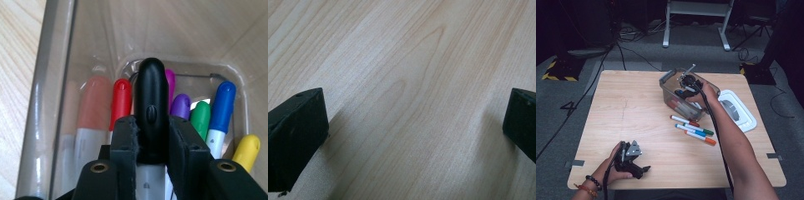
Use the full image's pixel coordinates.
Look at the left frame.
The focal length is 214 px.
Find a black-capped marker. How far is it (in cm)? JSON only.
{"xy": [151, 98], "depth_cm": 9.9}
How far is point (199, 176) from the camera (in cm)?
7.5
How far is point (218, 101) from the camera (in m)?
0.185
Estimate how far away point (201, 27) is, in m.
0.197
